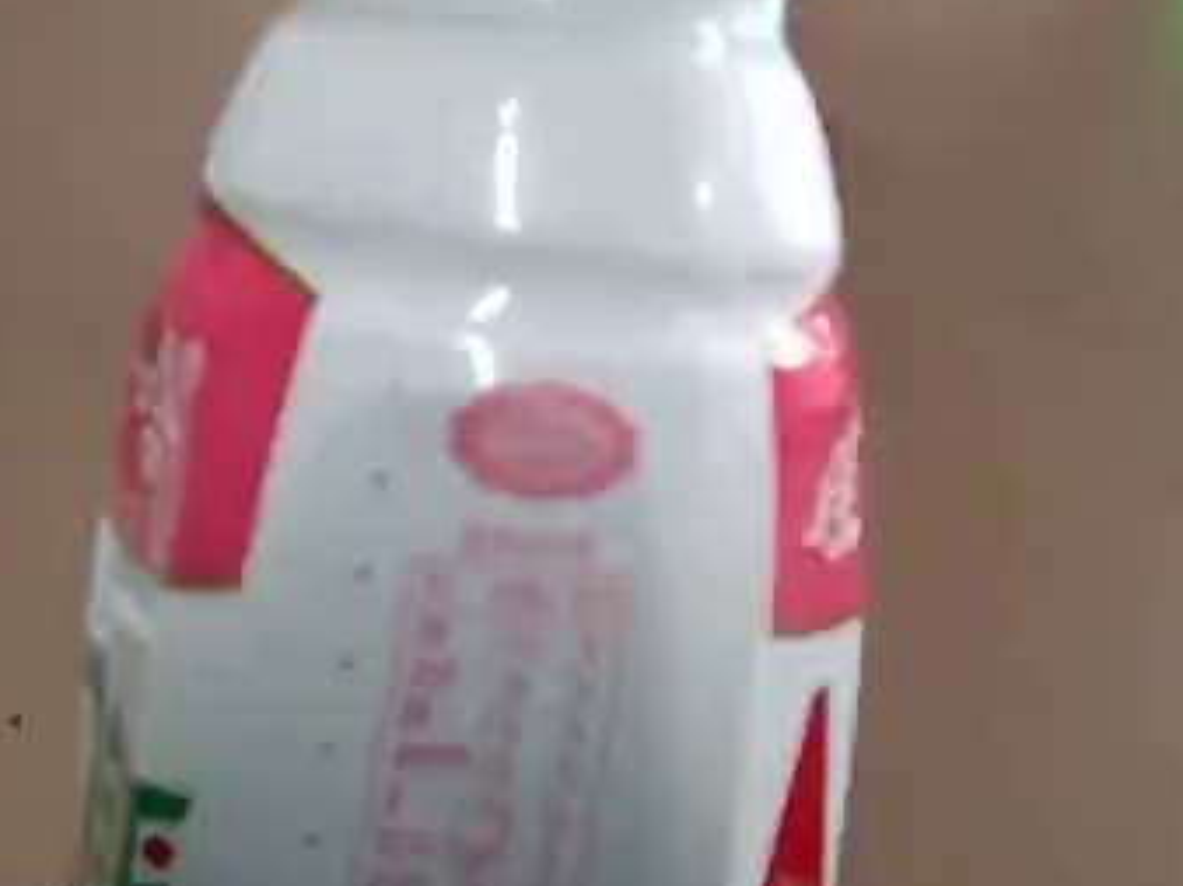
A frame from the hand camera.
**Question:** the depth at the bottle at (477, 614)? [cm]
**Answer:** Roughly 9 centimeters.

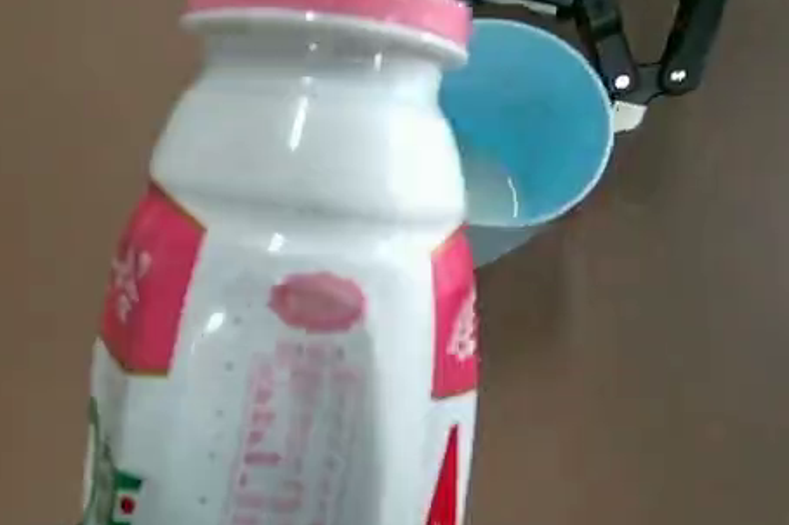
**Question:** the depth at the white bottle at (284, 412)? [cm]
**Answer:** Roughly 8 centimeters.

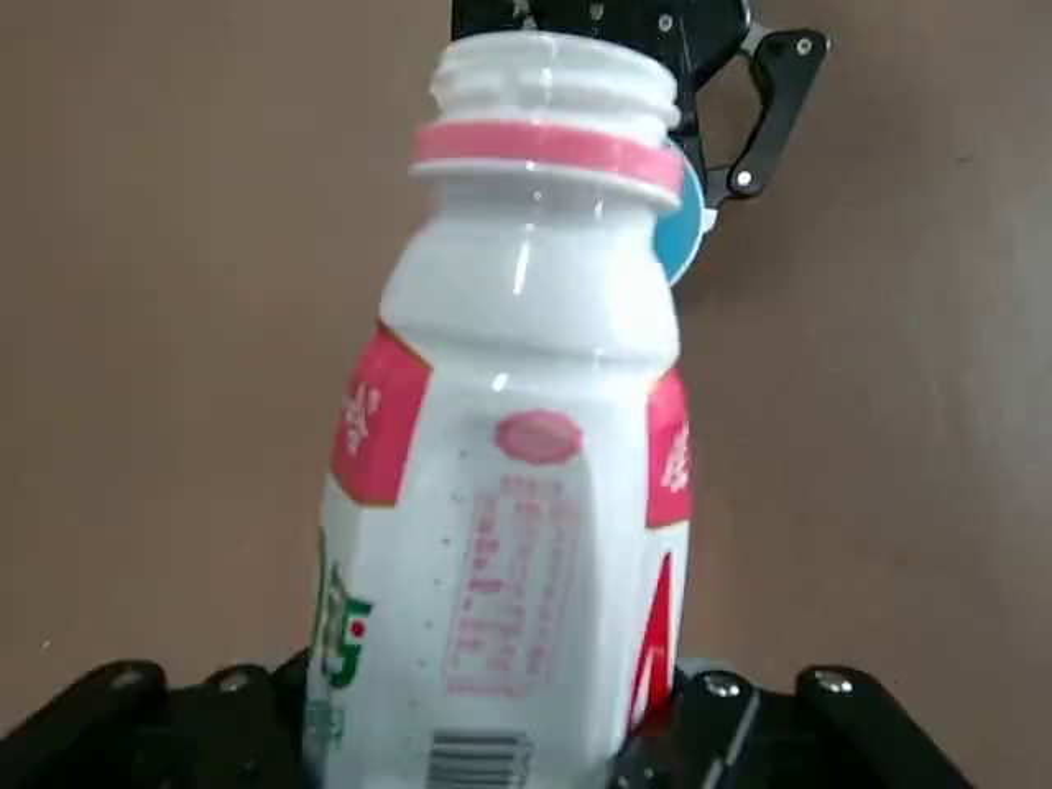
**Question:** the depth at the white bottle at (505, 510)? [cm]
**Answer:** Roughly 8 centimeters.

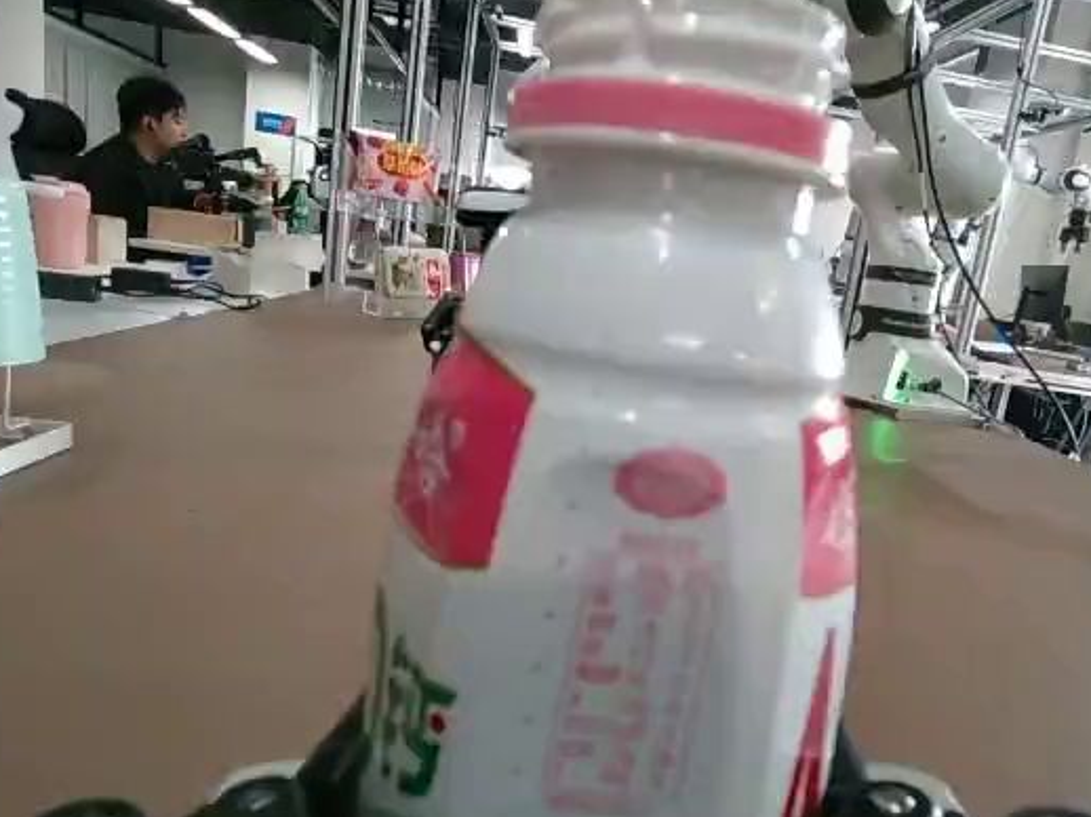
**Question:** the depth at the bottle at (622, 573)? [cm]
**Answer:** Roughly 9 centimeters.

